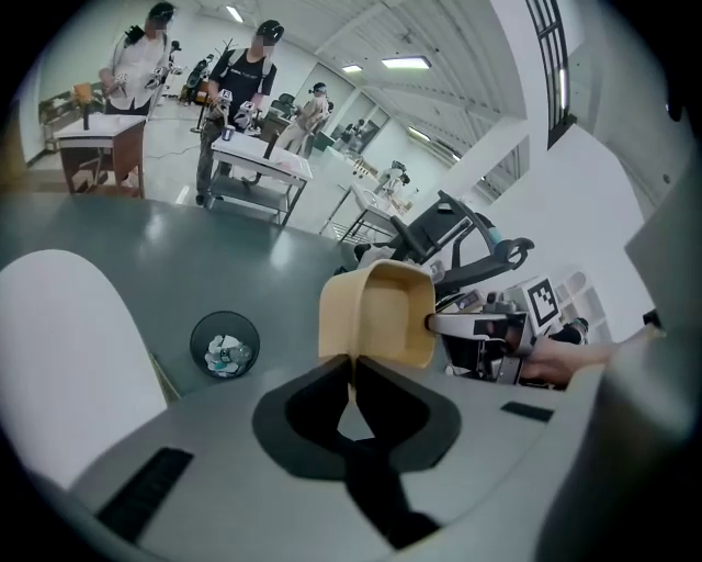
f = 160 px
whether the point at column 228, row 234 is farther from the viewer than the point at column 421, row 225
Nope.

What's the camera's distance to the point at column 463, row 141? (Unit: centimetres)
297.4 centimeters.

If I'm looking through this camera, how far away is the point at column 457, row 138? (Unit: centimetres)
310.1 centimeters.

